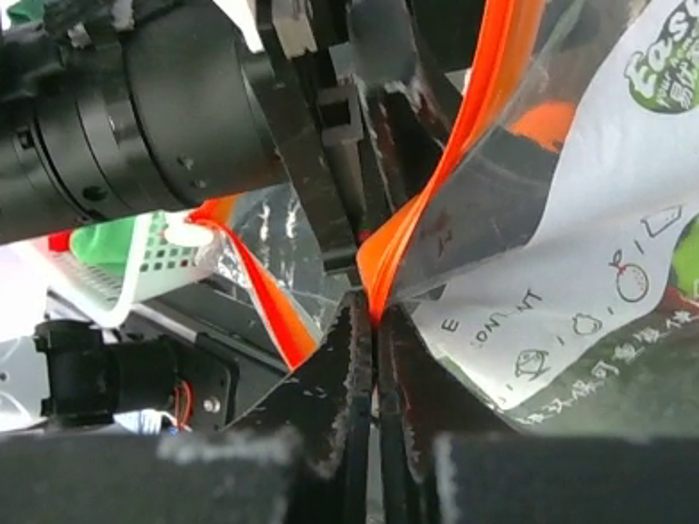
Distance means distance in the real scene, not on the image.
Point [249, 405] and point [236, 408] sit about 0.019 meters from each other.
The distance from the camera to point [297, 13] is 0.132 meters.
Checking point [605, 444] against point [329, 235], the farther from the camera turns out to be point [329, 235].
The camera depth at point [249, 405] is 0.588 meters.
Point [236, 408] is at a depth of 0.601 meters.
